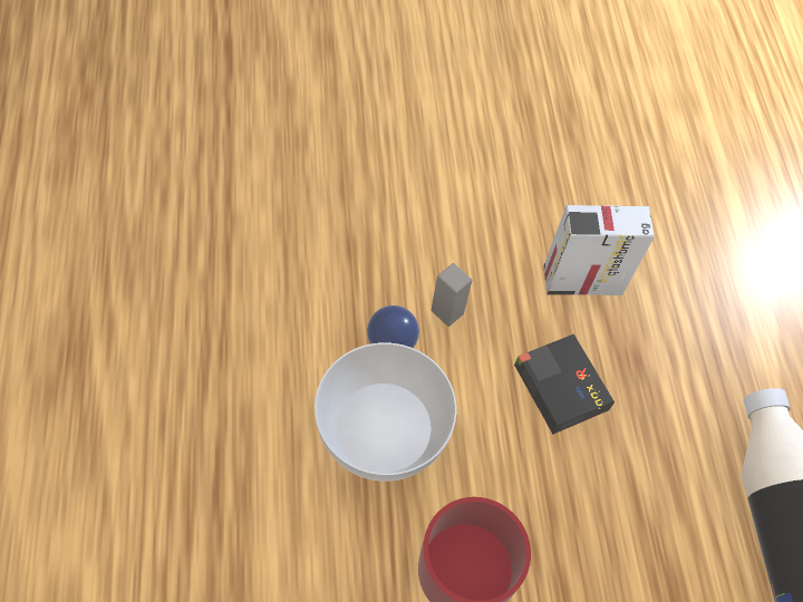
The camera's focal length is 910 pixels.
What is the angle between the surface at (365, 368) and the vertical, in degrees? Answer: 24
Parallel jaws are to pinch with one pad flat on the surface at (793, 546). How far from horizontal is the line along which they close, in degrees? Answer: 46
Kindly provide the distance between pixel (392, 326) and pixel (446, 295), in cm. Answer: 5
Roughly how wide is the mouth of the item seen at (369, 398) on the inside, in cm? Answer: 10
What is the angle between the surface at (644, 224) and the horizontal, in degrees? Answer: 0
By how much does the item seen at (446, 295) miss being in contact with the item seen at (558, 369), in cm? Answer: 6
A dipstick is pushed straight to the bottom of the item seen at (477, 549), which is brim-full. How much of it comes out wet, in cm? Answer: 5
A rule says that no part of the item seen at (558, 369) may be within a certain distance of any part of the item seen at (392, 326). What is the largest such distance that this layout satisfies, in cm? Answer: 8
